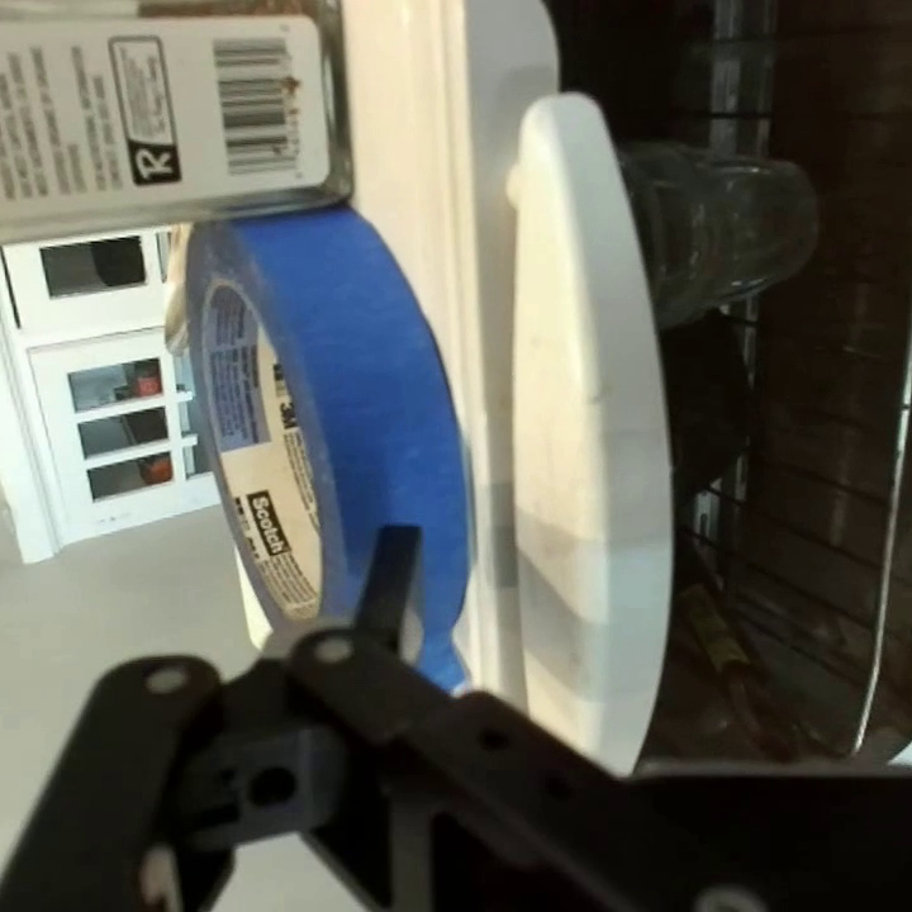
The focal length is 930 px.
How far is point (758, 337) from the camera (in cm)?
32.7
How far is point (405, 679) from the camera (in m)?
0.109
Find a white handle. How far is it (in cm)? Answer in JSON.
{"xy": [595, 431], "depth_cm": 14.5}
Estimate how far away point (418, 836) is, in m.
0.097
